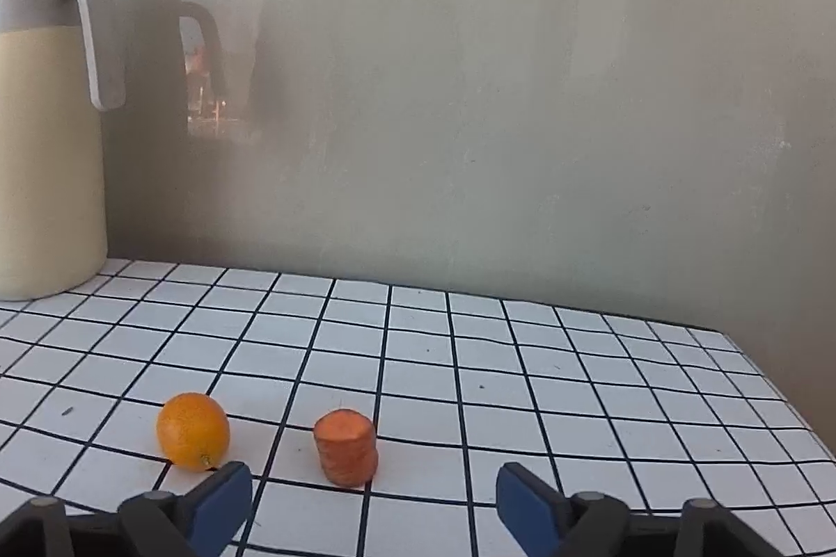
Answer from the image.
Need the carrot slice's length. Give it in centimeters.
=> 3.5 centimetres.
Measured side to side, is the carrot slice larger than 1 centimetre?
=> Yes.
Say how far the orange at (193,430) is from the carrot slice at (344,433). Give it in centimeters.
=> 6.6 centimetres.
